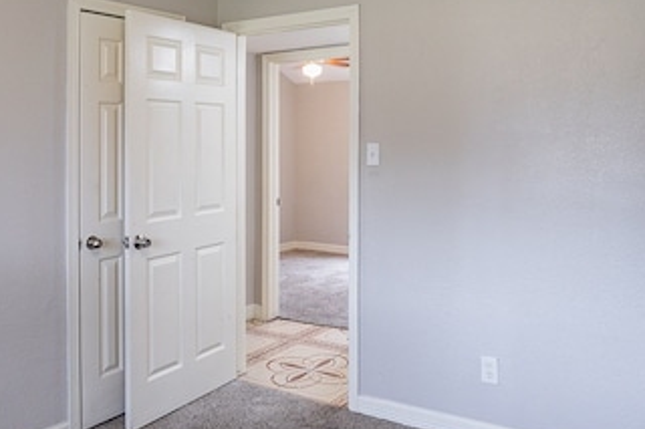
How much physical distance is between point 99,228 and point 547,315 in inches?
85.6

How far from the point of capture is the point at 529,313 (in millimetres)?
2840

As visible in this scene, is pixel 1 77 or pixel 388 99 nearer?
pixel 1 77

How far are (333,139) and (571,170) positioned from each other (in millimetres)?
5693

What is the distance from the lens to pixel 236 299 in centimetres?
377

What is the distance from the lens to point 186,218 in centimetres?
335

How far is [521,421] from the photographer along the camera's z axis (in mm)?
2927

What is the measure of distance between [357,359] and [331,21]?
181 cm

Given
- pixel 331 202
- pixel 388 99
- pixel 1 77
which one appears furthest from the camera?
pixel 331 202

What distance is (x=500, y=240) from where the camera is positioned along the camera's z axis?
2.86 meters

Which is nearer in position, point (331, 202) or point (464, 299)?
point (464, 299)

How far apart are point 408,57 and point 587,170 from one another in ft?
3.30

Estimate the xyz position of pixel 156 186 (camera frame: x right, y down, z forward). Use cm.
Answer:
(-84, -15, 314)

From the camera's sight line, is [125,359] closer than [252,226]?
Yes

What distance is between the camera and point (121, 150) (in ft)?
10.4

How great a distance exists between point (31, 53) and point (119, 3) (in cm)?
57

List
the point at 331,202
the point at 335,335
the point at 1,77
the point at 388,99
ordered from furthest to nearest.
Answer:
the point at 331,202, the point at 335,335, the point at 388,99, the point at 1,77

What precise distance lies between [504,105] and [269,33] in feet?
4.79

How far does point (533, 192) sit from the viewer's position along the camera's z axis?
2.76 m

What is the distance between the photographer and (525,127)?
2.74m

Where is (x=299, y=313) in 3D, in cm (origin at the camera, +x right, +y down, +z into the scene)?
(-19, 80, 528)

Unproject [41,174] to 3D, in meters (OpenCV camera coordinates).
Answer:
(-1.28, -0.19, 2.82)

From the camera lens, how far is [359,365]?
334 centimetres
